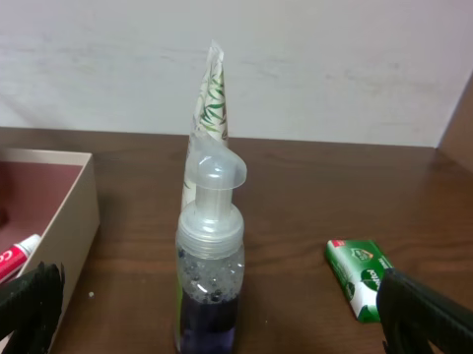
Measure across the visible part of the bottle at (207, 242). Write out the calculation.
True size ≈ 4.1 cm
Endpoints: (176, 242), (242, 243)
Size in the image = √((242 - 176)² + (243 - 242)²) = 66 px
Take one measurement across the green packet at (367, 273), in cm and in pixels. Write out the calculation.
True size ≈ 5.4 cm
Endpoints: (341, 287), (389, 263)
Size in the image = √((389 - 341)² + (287 - 263)²) = 54 px
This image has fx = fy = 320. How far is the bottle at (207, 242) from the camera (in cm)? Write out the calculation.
Depth = focal length × true size / size in the image = 320 × 4.1 / 66 = 19.9 cm
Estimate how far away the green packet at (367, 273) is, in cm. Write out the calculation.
Depth = focal length × true size / size in the image = 320 × 5.4 / 54 = 32.0 cm
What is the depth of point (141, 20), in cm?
50.3
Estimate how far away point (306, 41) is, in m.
0.539
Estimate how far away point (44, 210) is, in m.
0.359
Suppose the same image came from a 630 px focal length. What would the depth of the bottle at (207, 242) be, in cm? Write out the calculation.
Depth = focal length × true size / size in the image = 630 × 4.1 / 66 = 39.1 cm
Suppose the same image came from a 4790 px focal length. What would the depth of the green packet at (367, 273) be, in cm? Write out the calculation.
Depth = focal length × true size / size in the image = 4790 × 5.4 / 54 = 479.0 cm
